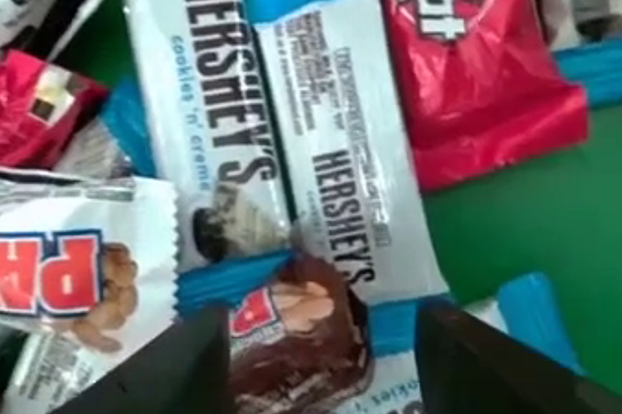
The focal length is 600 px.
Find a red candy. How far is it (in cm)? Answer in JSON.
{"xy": [495, 109], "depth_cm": 12.4}
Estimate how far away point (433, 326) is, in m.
0.102
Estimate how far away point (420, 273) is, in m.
0.132
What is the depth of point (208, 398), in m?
0.084
